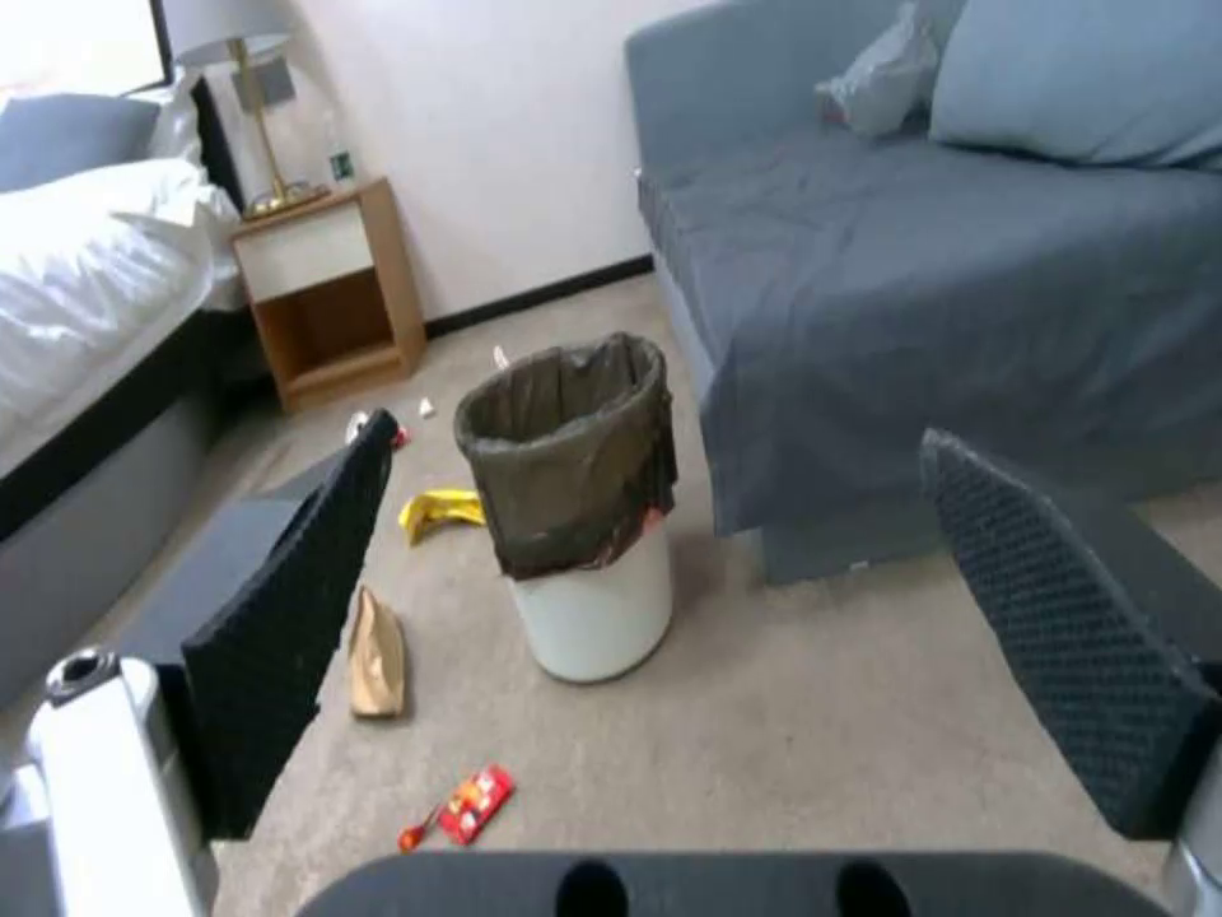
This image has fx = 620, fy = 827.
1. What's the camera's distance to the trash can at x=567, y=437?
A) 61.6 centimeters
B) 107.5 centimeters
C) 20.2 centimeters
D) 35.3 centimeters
A
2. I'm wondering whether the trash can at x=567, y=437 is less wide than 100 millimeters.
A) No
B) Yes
A
